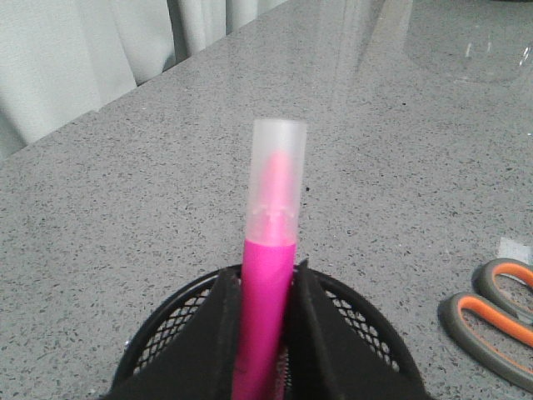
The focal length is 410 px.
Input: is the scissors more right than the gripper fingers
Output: Yes
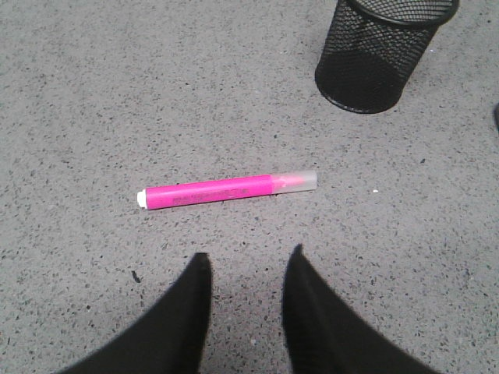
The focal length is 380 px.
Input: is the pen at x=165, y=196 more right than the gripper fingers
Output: No
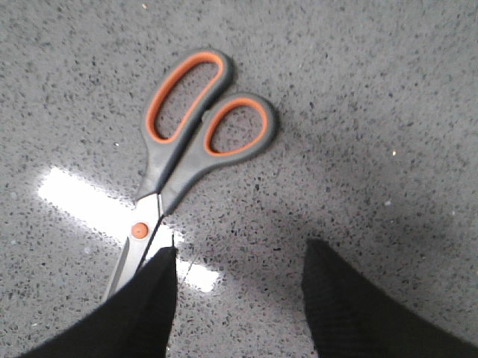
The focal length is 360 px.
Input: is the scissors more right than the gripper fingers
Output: No
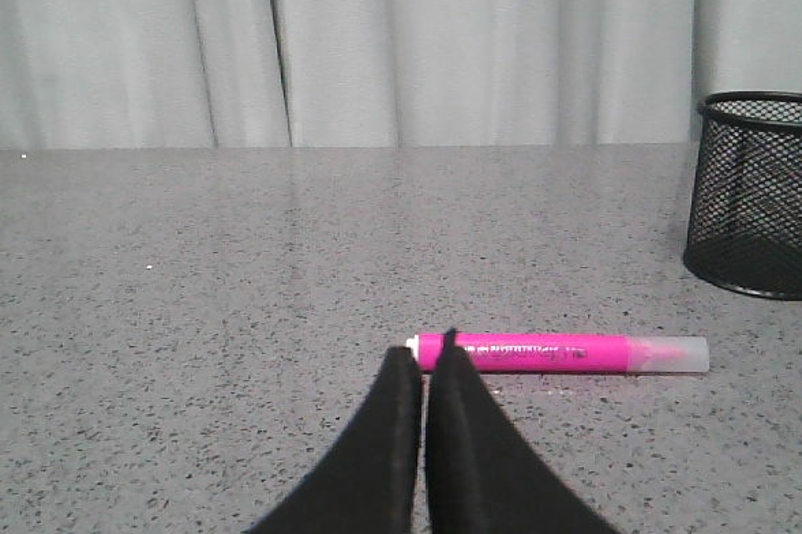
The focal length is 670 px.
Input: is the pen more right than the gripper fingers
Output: Yes
